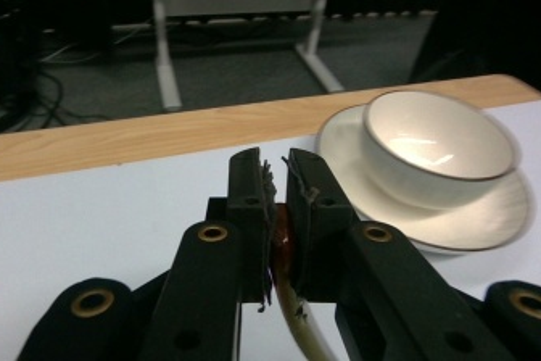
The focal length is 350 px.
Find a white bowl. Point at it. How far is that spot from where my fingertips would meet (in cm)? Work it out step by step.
Where the fingertips would meet: at (272, 174), depth ≈ 11.2 cm
White bowl: at (438, 152), depth ≈ 31.3 cm
Forward = object depth - fingertip depth = 31.3 - 11.2 = 20.1 cm
Right of the fingertips ≈ 16.7 cm
Down from the fingertips ≈ -1.6 cm
Total distance = √(forward² + right² + down²) = √(20.1² + 16.7² + (-1.6)²) = 26.2 cm
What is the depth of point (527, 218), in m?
0.27
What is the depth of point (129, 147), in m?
0.37
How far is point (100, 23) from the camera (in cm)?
142.2
